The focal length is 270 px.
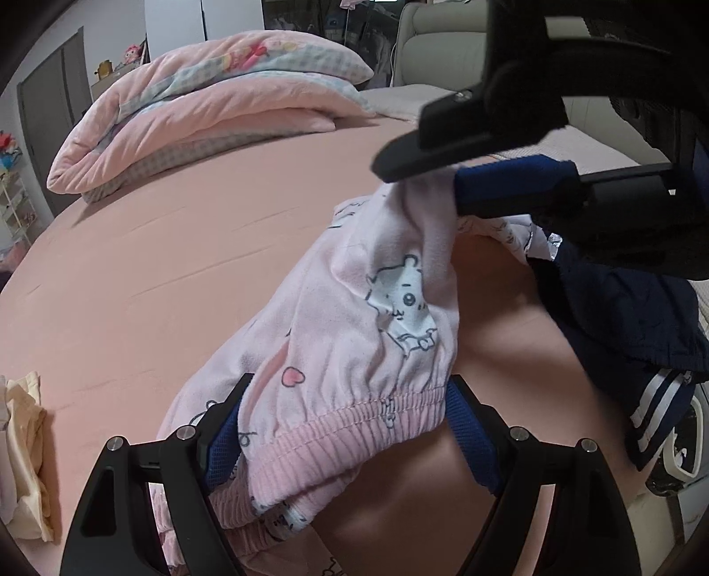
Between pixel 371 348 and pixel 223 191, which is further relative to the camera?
pixel 223 191

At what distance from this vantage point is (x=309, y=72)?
1.668 feet

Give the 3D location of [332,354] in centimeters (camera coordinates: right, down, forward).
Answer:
(-0.6, 1.8, 9.8)

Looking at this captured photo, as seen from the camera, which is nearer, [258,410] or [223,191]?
[258,410]

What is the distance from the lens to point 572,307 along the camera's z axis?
0.166m

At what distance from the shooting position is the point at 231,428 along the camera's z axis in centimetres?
8.3

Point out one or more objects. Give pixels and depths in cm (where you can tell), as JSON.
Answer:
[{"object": "pink bed", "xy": [177, 248], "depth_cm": 29.1}, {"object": "folded pink duvet", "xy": [213, 115], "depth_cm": 45.9}, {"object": "pale headboard", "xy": [439, 44]}, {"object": "pink pants", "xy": [355, 337], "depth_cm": 9.9}, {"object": "navy garment", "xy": [629, 319]}]

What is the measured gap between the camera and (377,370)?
97mm

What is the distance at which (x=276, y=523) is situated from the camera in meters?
0.084

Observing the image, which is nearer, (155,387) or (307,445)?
(307,445)

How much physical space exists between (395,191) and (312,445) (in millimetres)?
95

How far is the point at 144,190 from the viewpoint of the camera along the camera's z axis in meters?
0.500

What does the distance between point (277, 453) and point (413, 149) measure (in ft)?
0.350

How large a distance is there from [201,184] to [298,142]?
240mm

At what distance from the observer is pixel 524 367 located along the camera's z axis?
157mm

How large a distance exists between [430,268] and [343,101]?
0.635 m

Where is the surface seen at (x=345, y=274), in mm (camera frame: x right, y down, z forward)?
(-2, -11, 107)

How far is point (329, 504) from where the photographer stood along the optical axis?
11.3cm
